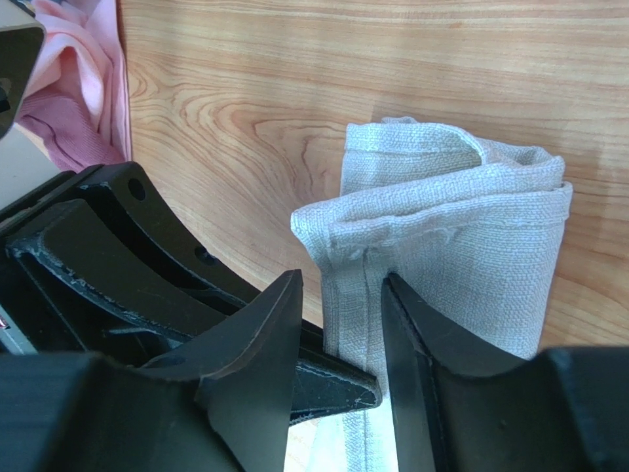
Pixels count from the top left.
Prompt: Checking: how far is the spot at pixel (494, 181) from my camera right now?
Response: 12.0 centimeters

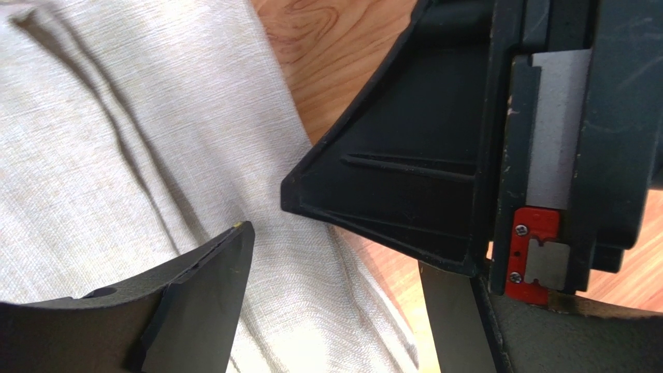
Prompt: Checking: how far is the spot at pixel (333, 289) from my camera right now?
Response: 18.4 centimeters

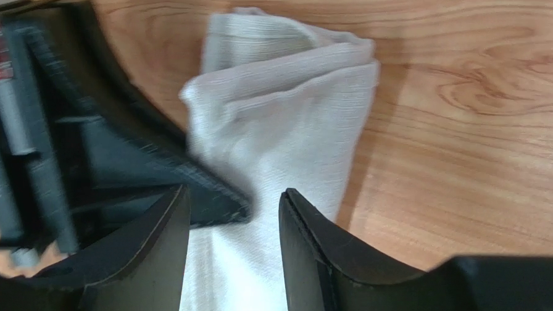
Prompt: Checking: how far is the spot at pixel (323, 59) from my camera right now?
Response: 17.3 centimeters

